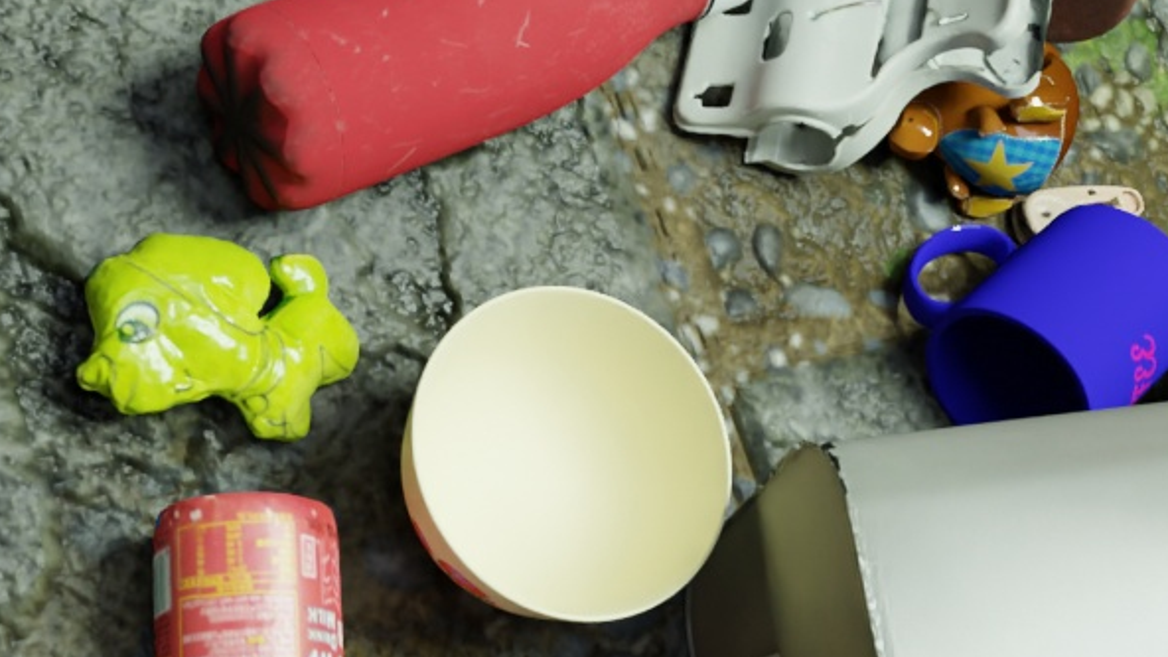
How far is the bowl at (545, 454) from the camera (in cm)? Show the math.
Endpoints: (564, 285), (564, 623)
Real size ~ 12.0 cm
Apparent size = 623 - 285 = 338 px
Focal length ~ 1810 px
Distance from the camera = focal length * real size / apparent size = 1810 * 12.0 / 338 = 64.3 cm
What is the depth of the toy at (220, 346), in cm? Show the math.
Endpoints: (79, 364), (356, 363)
Real size ~ 9.7 cm
Apparent size = sqrt((356 - 79)**2 + (364 - 363)**2) = 277 px
Distance from the camera = focal length * real size / apparent size = 1810 * 9.7 / 277 = 63.4 cm
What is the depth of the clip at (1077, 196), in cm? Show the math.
Endpoints: (1022, 214), (1140, 193)
Real size ~ 5.3 cm
Apparent size = sqrt((1140 - 1022)**2 + (214 - 193)**2) = 120 px
Distance from the camera = focal length * real size / apparent size = 1810 * 5.3 / 120 = 79.9 cm
